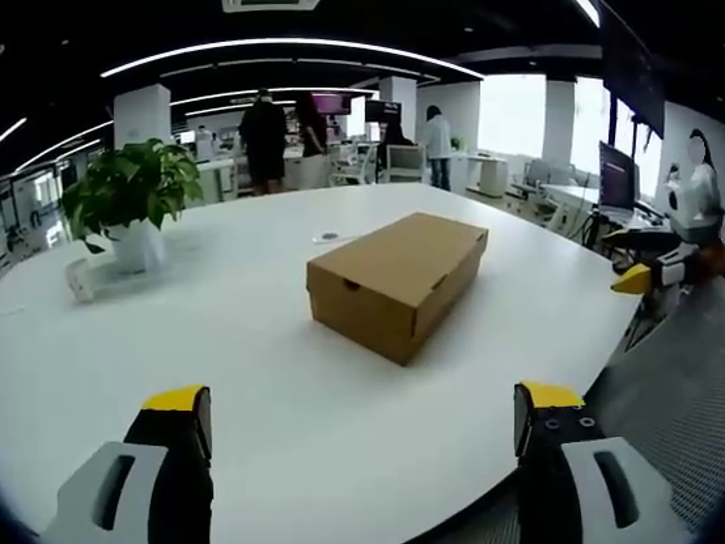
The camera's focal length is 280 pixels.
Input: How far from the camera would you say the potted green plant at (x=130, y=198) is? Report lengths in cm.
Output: 39.5 cm
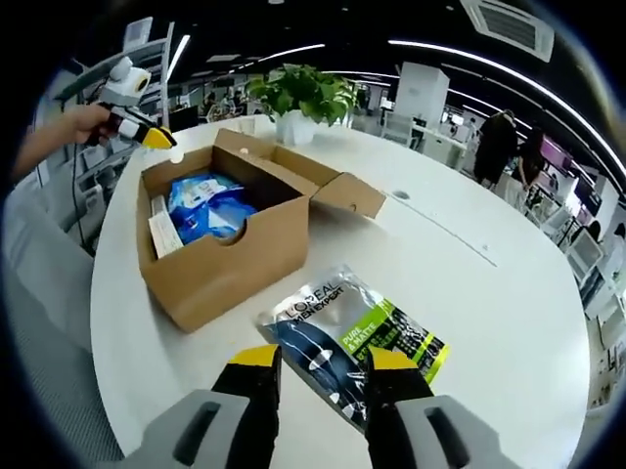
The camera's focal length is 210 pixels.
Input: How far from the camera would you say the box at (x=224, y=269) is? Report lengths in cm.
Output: 15.5 cm
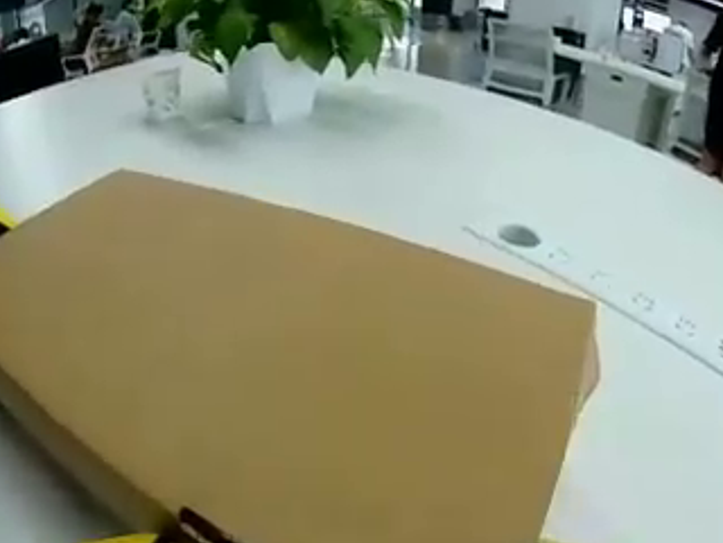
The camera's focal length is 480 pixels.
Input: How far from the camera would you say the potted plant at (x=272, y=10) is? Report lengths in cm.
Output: 56.5 cm
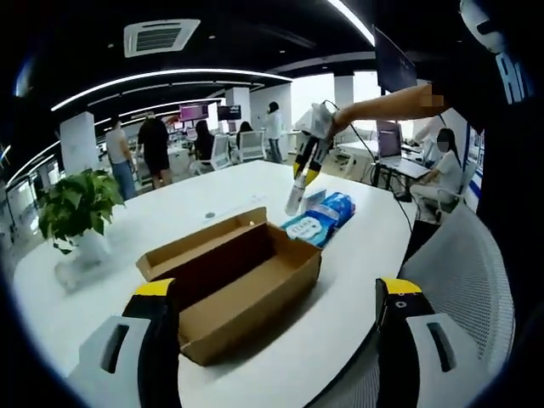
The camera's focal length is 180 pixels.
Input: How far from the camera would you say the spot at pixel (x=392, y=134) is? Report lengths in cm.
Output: 90.6 cm
